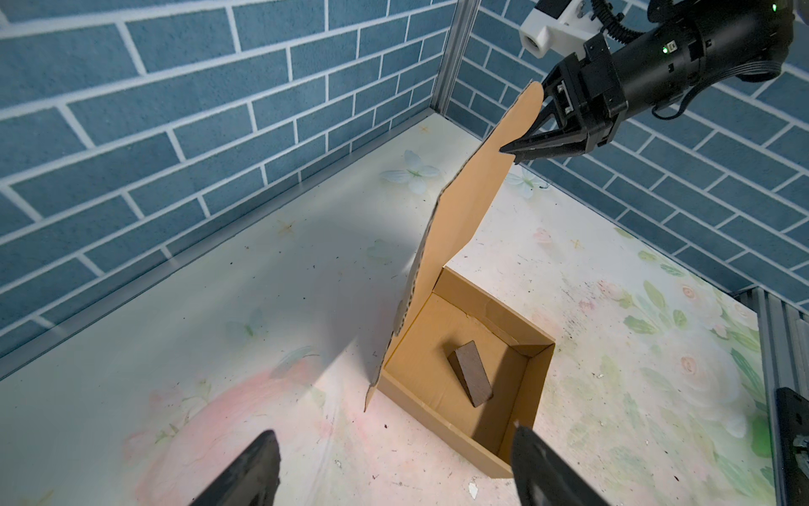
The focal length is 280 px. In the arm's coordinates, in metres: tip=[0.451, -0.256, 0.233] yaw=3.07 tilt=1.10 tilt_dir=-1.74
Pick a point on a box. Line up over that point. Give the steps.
Box: at (448, 313)
Spot straight below the gripper: (354, 468)
Error right in the picture ≈ 0.111 m
Error up in the picture ≈ 0.161 m
Picture right, in the arm's axes = (cos(yaw), sin(yaw)) = (cos(3.07), sin(3.07)) = (-0.997, 0.072)
Picture up, in the arm's axes = (-sin(yaw), cos(yaw)) = (-0.072, -0.997)
Move = error right × picture right + error up × picture up = 0.111 × (-0.997, 0.072) + 0.161 × (-0.072, -0.997) = (-0.122, -0.153) m
New position = tip + move = (0.451, -0.256) + (-0.122, -0.153) = (0.329, -0.409) m
Distance to move = √((-0.122)² + (-0.153)²) = 0.196 m
Lined up already (within 0.02 m)? 0.196 ≥ 0.02, so no
